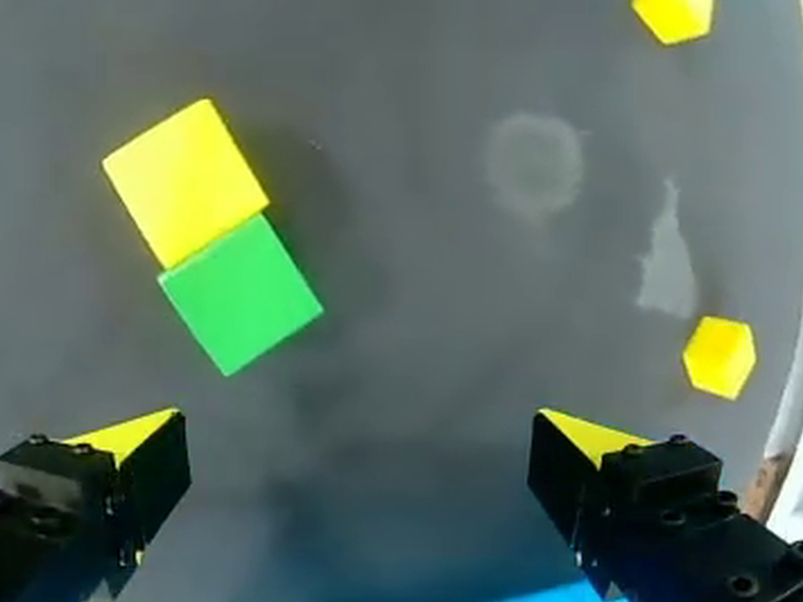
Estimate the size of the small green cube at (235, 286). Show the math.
Physical span ≈ 2.8 cm
Opposite edges: (208, 245), (275, 345)
Apparent span = √((275 − 208)² + (345 − 245)²) = 120 px
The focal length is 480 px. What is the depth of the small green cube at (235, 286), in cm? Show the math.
Distance = focal length × physical span / apparent span = 480 × 2.8 / 120 = 11.2 cm
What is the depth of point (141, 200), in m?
0.10
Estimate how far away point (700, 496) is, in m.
0.06
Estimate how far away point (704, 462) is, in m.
0.06
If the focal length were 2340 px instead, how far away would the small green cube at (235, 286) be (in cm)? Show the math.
Distance = focal length × physical span / apparent span = 2340 × 2.8 / 120 = 54.6 cm
